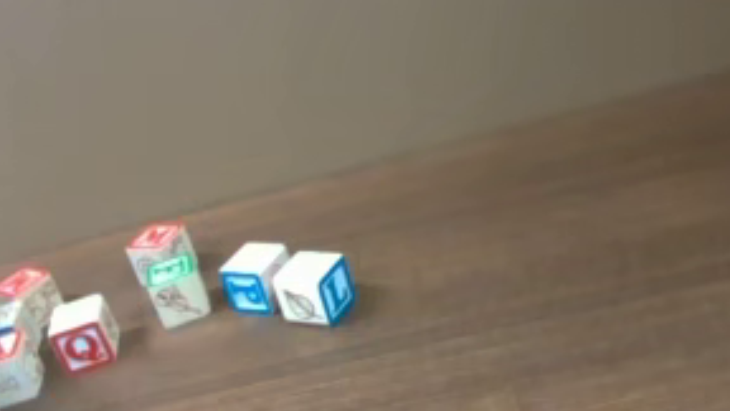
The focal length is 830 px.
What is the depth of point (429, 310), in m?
0.445
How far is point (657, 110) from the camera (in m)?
0.595
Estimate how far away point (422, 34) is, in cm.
59.3
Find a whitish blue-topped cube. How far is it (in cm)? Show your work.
Position in the image: (247, 272)
Endpoints: (241, 311), (260, 243)
Span in pixels = √((260 - 241)² + (311 - 243)²) = 71 px
Real span ≈ 4.2 cm
Depth = focal length × real span / span in pixels = 830 × 4.2 / 71 = 49.1 cm
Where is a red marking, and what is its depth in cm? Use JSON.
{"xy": [29, 277], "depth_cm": 53.3}
